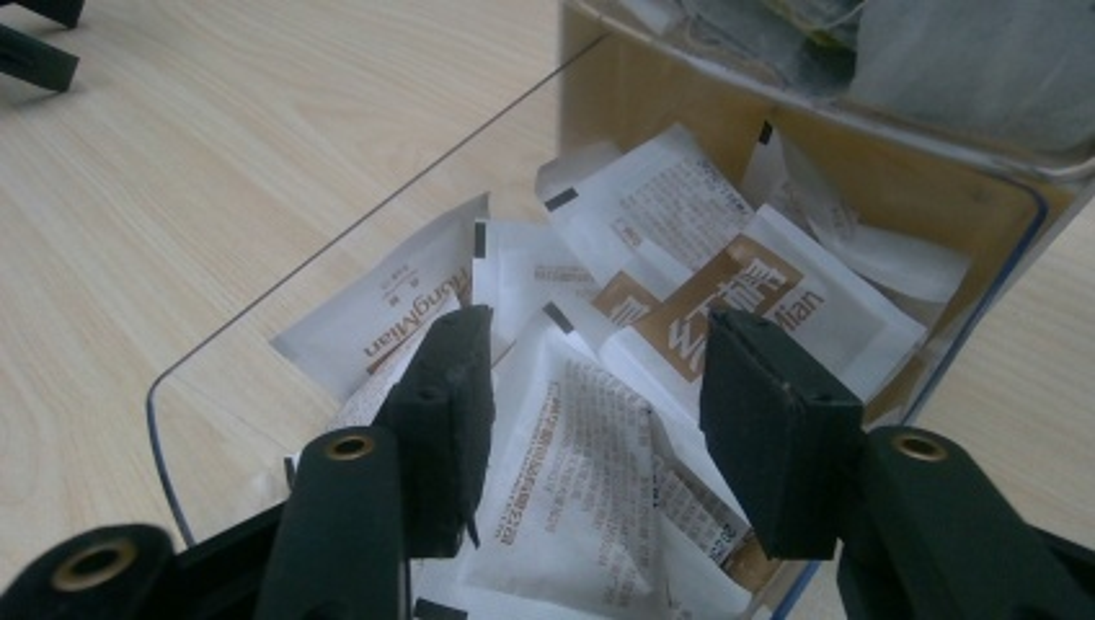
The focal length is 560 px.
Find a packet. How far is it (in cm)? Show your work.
Position in the image: (339, 342)
Edge pixels: (306, 371), (471, 247)
Size in the image = √((471 - 306)² + (371 - 247)²) = 206 px
Physical size ≈ 5.5 cm
Distance = focal length × physical size / size in the image = 560 × 5.5 / 206 = 15.0 cm
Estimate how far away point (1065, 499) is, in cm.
16.3
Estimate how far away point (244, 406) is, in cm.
18.4
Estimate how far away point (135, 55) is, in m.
0.344
